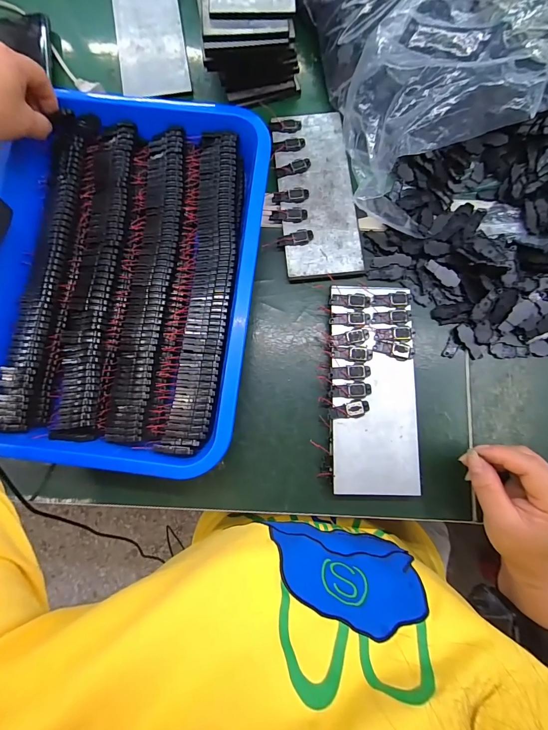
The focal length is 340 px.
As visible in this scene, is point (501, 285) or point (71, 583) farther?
point (71, 583)

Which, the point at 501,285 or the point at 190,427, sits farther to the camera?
the point at 501,285

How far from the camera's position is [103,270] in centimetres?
32.5

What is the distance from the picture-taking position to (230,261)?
1.067 ft

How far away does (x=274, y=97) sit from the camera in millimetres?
389

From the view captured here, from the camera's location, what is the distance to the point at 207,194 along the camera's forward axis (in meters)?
0.341

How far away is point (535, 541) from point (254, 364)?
272mm

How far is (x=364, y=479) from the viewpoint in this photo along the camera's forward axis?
312 millimetres

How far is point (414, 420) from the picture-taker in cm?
31.8

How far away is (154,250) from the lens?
1.087ft

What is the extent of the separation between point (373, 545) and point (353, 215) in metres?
0.330

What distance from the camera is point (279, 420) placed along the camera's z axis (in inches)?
13.13

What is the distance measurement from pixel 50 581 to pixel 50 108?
1249 mm

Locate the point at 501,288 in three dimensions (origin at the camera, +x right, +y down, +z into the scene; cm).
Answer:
(23.0, -7.7, 33.9)

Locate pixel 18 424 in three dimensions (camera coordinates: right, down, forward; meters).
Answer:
(-0.234, 0.054, 0.307)

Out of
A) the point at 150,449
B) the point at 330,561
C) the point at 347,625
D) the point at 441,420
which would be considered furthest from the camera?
the point at 441,420

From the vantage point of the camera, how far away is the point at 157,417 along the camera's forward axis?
0.320 meters

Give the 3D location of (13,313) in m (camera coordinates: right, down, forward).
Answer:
(-0.267, -0.052, 0.344)

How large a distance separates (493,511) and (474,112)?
33.4 centimetres

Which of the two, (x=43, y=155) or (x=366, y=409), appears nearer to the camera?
(x=366, y=409)

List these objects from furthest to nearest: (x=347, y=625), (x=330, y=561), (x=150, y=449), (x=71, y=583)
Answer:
(x=71, y=583), (x=150, y=449), (x=330, y=561), (x=347, y=625)

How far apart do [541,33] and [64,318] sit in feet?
1.668

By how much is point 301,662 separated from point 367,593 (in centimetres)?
7.5
